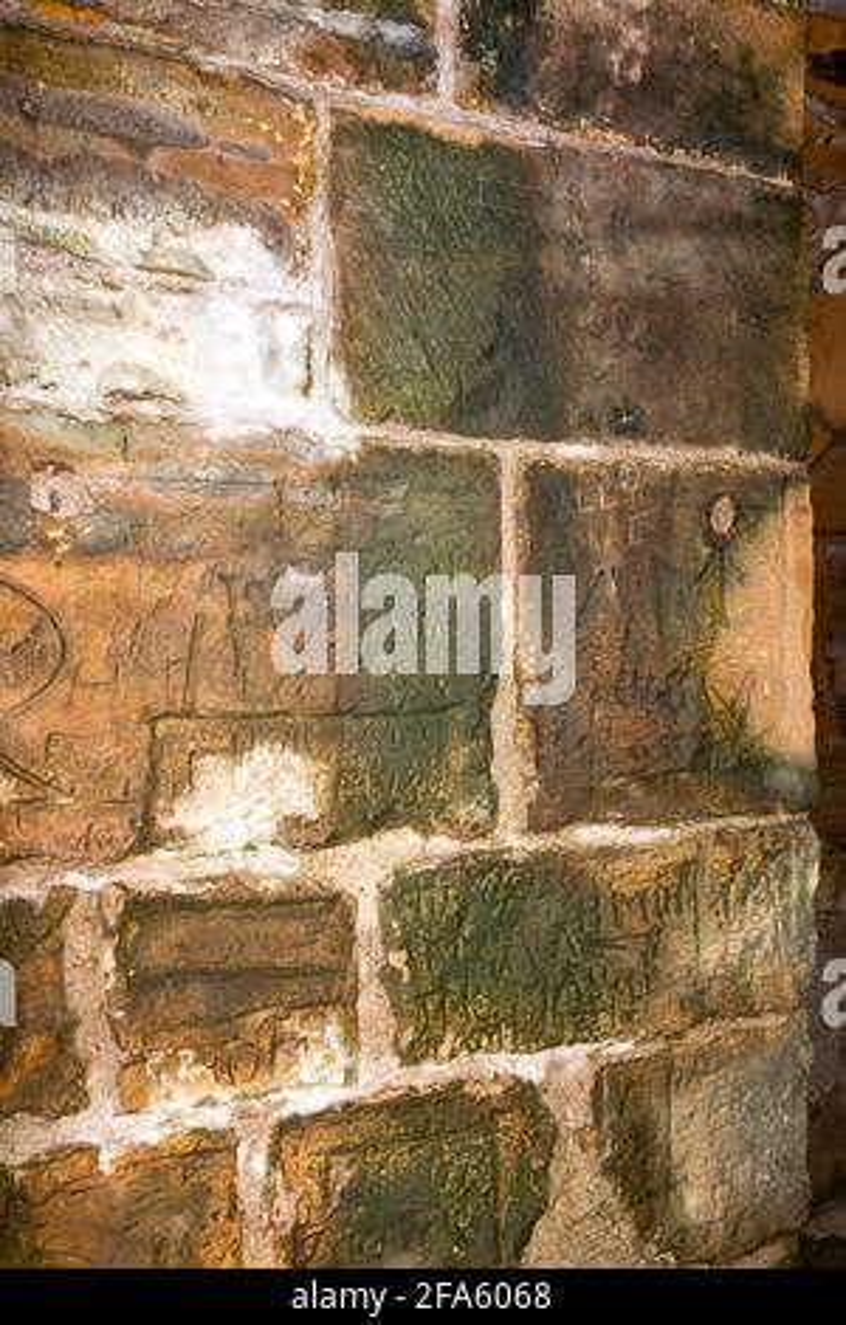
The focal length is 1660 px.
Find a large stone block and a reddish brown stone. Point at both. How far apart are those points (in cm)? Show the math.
Large stone block: pixel (565, 294), depth: about 179.6 cm
Reddish brown stone: pixel (599, 940), depth: about 182.1 cm
Offset in the image plane: about 70.4 cm
Depth offset = 182.1 - 179.6 = 2.5 cm
Total distance = sqrt(offset in the image plane^2 + depth offset^2) = sqrt(70.4^2 + 2.5^2) = 70.4 cm
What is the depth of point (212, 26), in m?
1.645
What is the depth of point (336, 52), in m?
1.698
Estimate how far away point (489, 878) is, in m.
1.763
